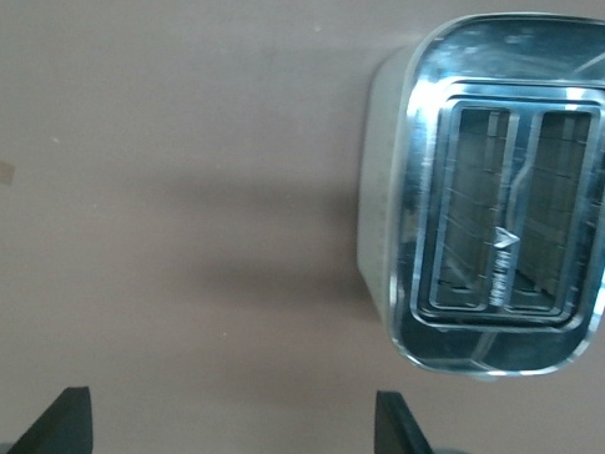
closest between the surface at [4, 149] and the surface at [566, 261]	The surface at [566, 261]
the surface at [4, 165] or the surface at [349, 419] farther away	The surface at [349, 419]
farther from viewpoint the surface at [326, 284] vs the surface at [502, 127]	The surface at [326, 284]
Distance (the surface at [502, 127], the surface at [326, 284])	26.7cm
